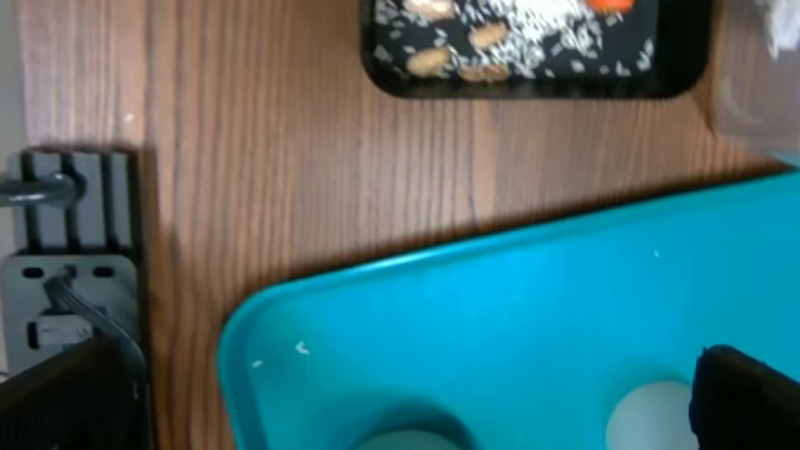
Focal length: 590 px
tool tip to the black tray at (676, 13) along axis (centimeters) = 26.8
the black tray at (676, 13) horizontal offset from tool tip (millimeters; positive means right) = 150
